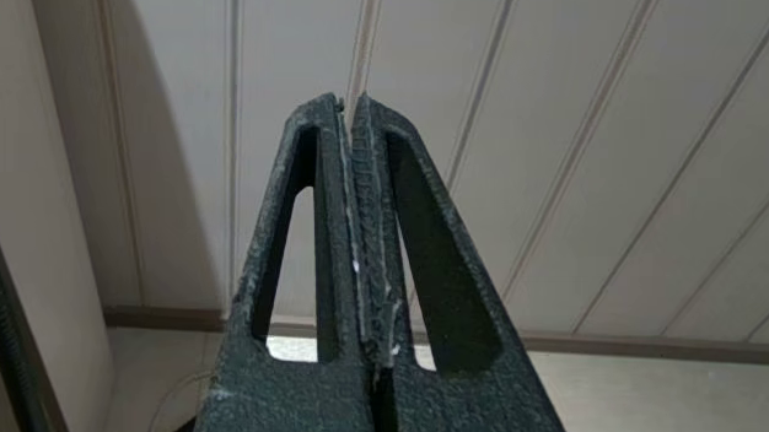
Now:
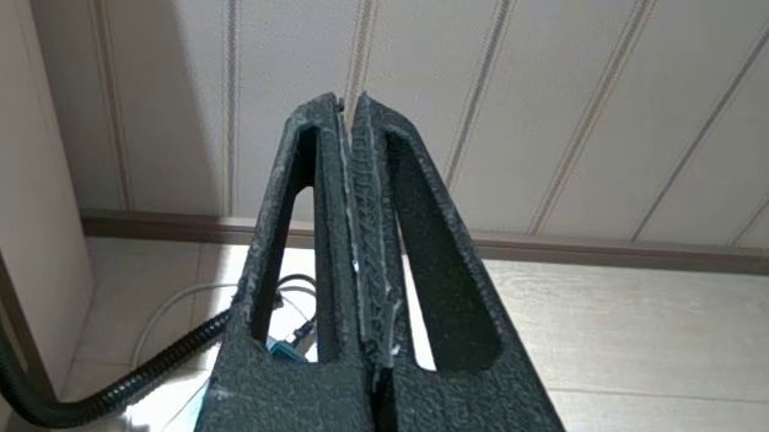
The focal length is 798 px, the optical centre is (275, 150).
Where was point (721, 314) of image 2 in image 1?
[650, 397]
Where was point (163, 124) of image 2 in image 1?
[176, 249]
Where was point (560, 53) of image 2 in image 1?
[498, 213]
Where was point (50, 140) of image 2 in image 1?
[84, 274]
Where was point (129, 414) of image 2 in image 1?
out of view
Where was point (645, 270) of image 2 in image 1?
[587, 357]
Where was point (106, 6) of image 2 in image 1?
[130, 171]
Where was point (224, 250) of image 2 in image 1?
hidden
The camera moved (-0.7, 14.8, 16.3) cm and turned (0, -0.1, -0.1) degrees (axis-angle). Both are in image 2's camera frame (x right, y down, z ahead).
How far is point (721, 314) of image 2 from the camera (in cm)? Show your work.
Match in image 1: (650, 397)
Lens distortion: small
Corrected for the turn = (650, 397) rotated by (0, 0.1, 0.1) degrees = (651, 398)
Parallax in y = 398 − 314 = 84 px
Pixels from centre = 398 − 150 = 248 px
Depth = (focal length × move down − pixels from centre × move ahead) / parallax = (798 × 14.8 − 248 × 16.3) / 84 = (11810.4 − 4042.4) / 84 = 7768 / 84 = 92.5 cm
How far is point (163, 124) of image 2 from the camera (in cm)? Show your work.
Match in image 1: (176, 249)
Lens distortion: small
Corrected for the turn = (176, 249) rotated by (0, 0.1, 0.1) degrees = (177, 249)
Parallax in y = 249 − 124 = 125 px
Pixels from centre = 249 − 150 = 99 px
Depth = (focal length × move down − pixels from centre × move ahead) / parallax = (798 × 14.8 − 99 × 16.3) / 125 = (11810.4 − 1613.7) / 125 = 10196.7 / 125 = 81.6 cm
